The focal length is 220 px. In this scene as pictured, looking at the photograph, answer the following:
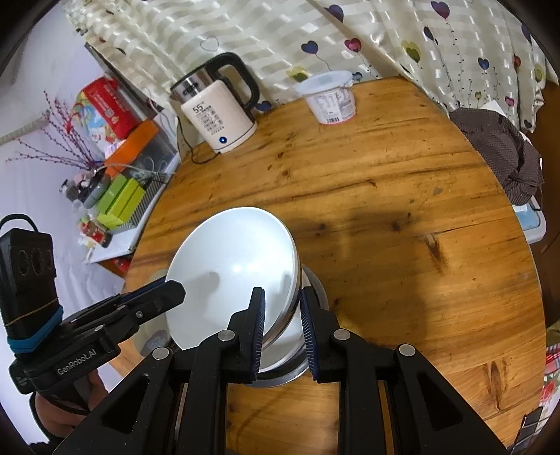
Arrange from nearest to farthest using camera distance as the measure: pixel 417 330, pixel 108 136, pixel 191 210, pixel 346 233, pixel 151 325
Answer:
pixel 417 330 → pixel 346 233 → pixel 151 325 → pixel 191 210 → pixel 108 136

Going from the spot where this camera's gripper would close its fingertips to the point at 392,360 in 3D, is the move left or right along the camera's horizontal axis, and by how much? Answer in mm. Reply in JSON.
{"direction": "right", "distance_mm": 40}

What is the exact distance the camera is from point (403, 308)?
169 millimetres

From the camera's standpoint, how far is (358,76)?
48.0cm

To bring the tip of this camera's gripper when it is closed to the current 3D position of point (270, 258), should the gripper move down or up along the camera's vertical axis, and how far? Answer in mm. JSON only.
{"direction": "up", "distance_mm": 21}

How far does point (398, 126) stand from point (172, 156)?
2.776 ft

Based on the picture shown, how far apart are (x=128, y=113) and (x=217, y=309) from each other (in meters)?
0.893

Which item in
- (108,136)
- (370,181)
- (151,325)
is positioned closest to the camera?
(370,181)

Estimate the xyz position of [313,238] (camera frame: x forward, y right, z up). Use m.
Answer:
(0.261, 0.041, -0.001)

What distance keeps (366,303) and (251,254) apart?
4.74 inches

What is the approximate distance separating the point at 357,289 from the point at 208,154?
0.579 meters

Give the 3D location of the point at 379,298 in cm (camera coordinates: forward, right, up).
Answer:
(18.6, 9.7, -5.9)

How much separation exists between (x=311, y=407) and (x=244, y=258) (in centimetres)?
15.5

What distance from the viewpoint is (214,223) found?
0.166 meters

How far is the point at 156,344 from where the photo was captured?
245 mm

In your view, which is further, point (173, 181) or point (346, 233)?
point (173, 181)

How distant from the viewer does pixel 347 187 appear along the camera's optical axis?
279mm

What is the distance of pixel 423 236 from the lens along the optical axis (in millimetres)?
194

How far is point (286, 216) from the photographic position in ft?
0.991

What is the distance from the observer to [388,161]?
26.9cm

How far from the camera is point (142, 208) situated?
610 millimetres

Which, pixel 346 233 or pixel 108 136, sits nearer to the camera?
pixel 346 233

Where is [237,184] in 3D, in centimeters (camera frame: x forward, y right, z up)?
(40.9, -8.3, 10.3)

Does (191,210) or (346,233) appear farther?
(191,210)

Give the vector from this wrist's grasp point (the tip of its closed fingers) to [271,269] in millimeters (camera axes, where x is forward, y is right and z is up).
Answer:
(24, -7, 14)

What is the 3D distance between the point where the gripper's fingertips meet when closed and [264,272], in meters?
0.033

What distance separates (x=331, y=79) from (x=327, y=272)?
350mm
